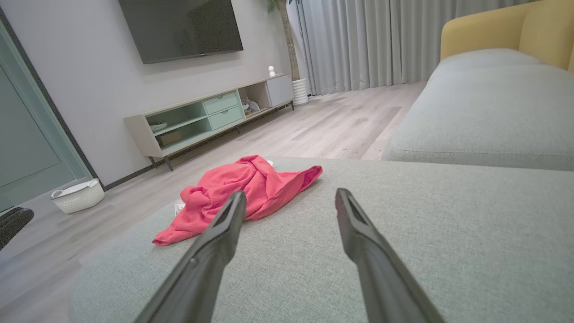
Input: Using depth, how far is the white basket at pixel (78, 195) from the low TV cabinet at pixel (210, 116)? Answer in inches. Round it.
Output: Approx. 48 in.
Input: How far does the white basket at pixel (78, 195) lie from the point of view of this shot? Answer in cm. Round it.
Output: Approx. 154 cm.
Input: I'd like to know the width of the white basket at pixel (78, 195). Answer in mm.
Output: Approx. 199 mm.
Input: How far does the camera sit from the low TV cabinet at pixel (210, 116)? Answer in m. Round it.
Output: Approx. 2.14 m.
